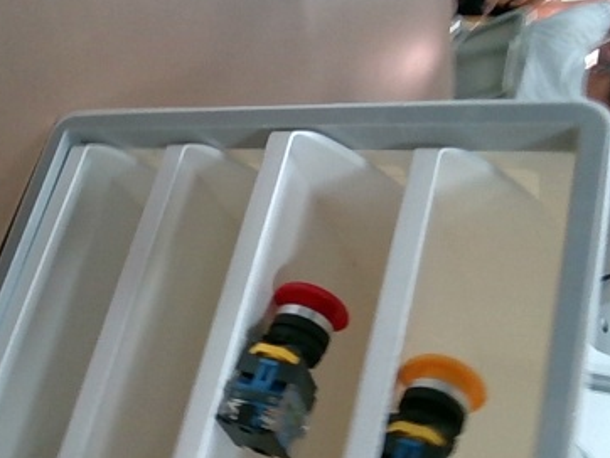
Is the gap between the camera and the spot at pixel (37, 123) smaller than 22 cm?
Answer: No.
How far back from the lens is the orange-capped button @ (425, 428)?
Answer: Around 25.9 cm.
Tell me the distance between the spot at pixel (450, 418) and the spot at pixel (160, 374).
Answer: Around 13.3 cm.
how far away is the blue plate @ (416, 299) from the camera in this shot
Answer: Not in the image.
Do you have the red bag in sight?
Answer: No.
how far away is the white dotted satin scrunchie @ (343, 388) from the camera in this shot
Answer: White dotted satin scrunchie not visible.
Given 67 cm, is the red-capped @ (283, 371) nearer the camera than that?
Answer: Yes.
